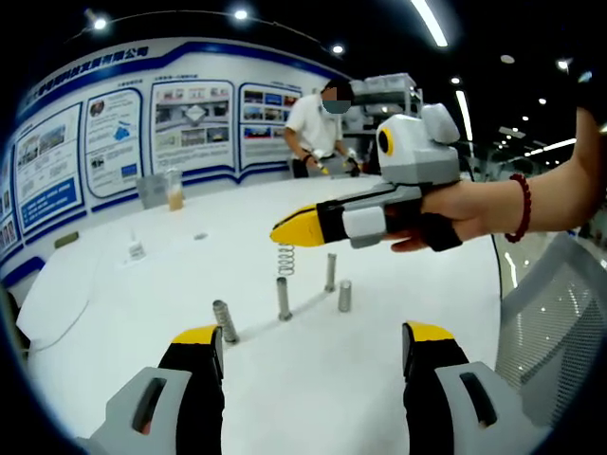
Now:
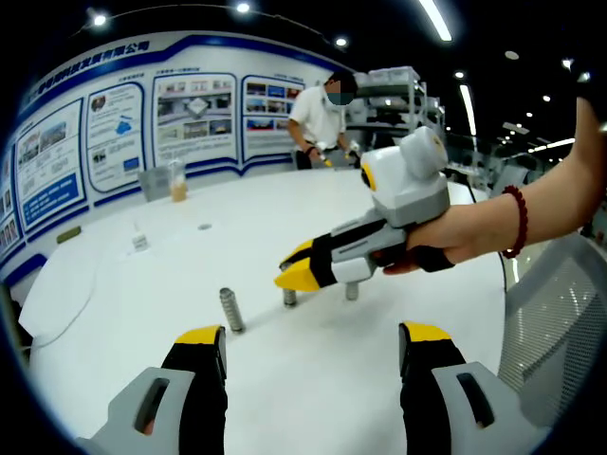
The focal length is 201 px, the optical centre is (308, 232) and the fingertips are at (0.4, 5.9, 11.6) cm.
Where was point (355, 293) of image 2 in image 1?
[348, 304]
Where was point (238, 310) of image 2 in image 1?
[231, 322]
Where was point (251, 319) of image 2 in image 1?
[245, 331]
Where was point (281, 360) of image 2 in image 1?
[276, 370]
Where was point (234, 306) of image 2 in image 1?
[228, 318]
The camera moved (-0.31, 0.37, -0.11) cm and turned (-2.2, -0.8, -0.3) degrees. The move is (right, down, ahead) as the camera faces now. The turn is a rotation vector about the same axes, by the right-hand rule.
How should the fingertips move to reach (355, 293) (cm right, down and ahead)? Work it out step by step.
Match in image 1: (348, 304)
Lens distortion: small
Corrected for the turn = (348, 304) rotated by (2.2, 0.8, 0.3) degrees = (350, 296)
Shift in x = 350 - 355 = -5 px, too small to triangulate
Estimated depth ≈ 24.3 cm
Right of the camera ≈ 6.0 cm
Down from the camera ≈ 7.8 cm
From the fingertips = (right, down, depth) - fingertips = (6.0, 7.8, 24.3) - (0.4, 5.9, 11.6) = (5.6, 1.9, 12.7) cm
Between the fingers? no
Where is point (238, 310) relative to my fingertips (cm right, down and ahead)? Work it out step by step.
Match in image 1: (231, 322)
Lens distortion: too large to triangulate
Estimated depth ≈ 18.5 cm
Right of the camera ≈ -7.1 cm
Down from the camera ≈ 8.0 cm
From the fingertips = (right, down, depth) - fingertips = (-7.1, 8.0, 18.5) - (0.4, 5.9, 11.6) = (-7.5, 2.1, 6.9) cm
Between the fingers? no
